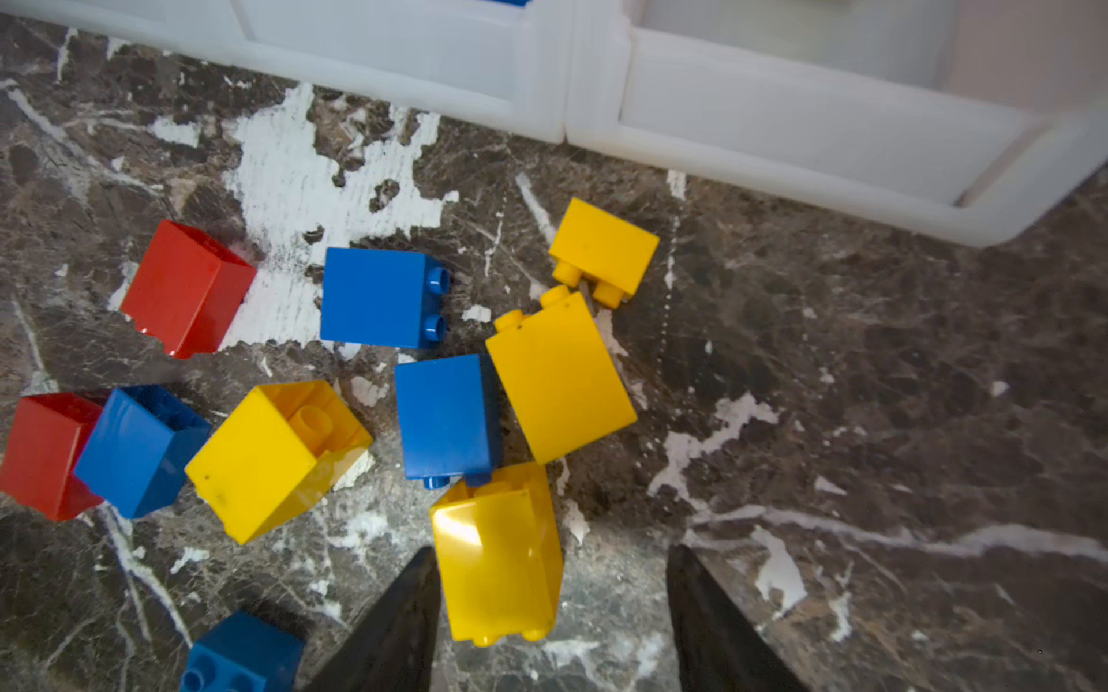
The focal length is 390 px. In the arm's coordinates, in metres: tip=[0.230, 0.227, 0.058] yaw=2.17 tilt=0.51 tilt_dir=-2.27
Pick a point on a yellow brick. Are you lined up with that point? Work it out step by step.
Yellow brick: pixel (498, 551)
Where the gripper would land: (566, 495)
Offset right in the picture ≈ -0.018 m
Offset up in the picture ≈ -0.006 m
Picture right, in the arm's axes = (cos(yaw), sin(yaw)) = (cos(2.17), sin(2.17)) = (-0.564, 0.826)
Picture up, in the arm's axes = (-sin(yaw), cos(yaw)) = (-0.826, -0.564)
Move = offset right × picture right + offset up × picture up = -0.018 × (-0.564, 0.826) + (-0.006) × (-0.826, -0.564) = (0.015, -0.011) m
Goal = tip + move = (0.230, 0.227) + (0.015, -0.011) = (0.245, 0.216) m
Length of the move = √(0.015² + (-0.011)²) = 0.019 m
Lined up (within 0.02 m)? 0.019 < 0.02, so yes
